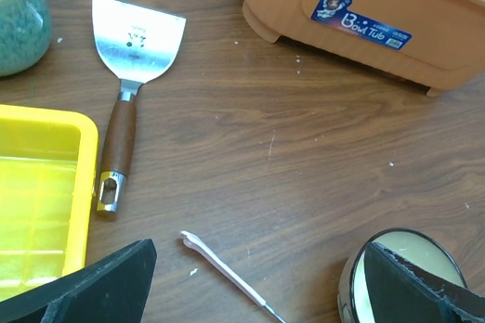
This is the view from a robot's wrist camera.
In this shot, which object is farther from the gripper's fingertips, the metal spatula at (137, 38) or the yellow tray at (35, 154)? metal spatula
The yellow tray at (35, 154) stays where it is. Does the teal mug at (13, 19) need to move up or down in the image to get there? down
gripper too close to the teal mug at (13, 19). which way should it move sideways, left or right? right
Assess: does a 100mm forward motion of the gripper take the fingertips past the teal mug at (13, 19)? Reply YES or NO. NO
